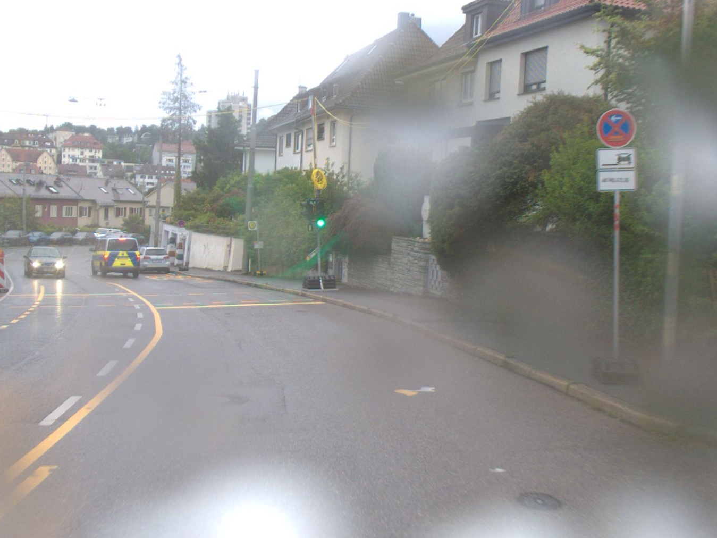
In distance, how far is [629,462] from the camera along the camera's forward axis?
6.36 metres

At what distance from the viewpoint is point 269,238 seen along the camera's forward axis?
40295mm

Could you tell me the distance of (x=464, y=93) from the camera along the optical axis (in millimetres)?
34309

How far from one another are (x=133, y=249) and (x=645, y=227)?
3315 cm

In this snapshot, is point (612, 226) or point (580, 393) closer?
point (580, 393)

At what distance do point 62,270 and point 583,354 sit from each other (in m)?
34.8

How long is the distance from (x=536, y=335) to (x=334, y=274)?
19051 mm

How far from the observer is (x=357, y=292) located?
27.4 meters

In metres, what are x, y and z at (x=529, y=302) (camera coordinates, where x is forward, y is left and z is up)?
(17.88, -3.53, -0.66)

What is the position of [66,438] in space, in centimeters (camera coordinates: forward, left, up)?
(699, 240, -133)

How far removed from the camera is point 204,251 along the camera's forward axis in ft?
175

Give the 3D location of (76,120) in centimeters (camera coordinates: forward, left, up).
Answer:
(2615, 869, 434)

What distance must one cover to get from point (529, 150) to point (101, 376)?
36.1 feet

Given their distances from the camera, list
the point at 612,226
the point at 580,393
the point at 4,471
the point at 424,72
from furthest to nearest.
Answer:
the point at 424,72, the point at 612,226, the point at 580,393, the point at 4,471

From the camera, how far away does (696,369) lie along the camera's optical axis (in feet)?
35.1

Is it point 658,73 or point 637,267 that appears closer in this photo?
point 637,267

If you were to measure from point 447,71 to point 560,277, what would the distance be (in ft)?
66.5

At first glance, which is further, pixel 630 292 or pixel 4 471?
pixel 630 292

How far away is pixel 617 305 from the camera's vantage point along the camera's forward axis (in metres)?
14.3

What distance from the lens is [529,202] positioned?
60.9 feet

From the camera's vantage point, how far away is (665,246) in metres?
13.2

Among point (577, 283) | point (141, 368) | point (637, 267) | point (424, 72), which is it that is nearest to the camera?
point (141, 368)

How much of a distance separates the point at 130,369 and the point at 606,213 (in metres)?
8.45
